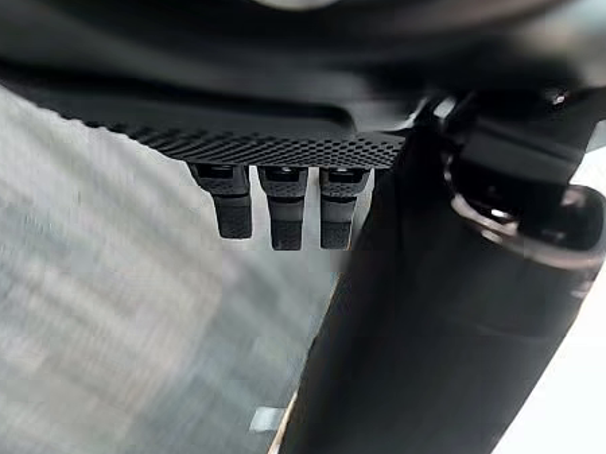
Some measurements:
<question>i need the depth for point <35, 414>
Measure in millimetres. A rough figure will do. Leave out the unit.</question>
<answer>607</answer>
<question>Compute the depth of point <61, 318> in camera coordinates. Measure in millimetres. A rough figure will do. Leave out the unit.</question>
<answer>655</answer>
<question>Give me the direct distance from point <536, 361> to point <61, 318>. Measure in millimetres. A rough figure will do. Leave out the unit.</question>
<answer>729</answer>
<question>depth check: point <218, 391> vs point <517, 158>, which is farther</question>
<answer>point <218, 391></answer>
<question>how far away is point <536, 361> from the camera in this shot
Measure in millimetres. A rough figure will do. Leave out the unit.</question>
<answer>69</answer>
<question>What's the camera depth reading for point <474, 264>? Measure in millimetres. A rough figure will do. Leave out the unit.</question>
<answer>64</answer>
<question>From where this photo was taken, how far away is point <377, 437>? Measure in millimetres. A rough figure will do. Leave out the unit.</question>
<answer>80</answer>
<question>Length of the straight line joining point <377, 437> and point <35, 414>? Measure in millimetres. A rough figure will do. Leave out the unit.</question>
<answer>703</answer>
